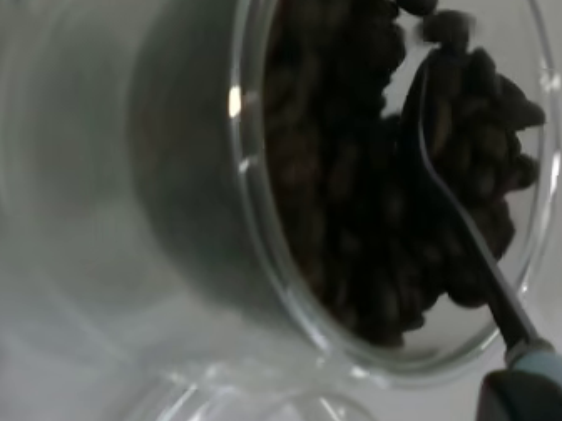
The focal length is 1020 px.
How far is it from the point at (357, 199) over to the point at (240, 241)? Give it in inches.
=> 1.0 inches
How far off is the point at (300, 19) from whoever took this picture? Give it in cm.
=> 15.9 centimetres
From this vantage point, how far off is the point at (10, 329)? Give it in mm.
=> 206 millimetres
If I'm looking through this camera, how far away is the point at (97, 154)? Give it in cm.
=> 21.7 centimetres
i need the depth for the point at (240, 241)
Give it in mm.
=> 156 millimetres
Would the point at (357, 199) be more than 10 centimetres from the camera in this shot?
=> yes
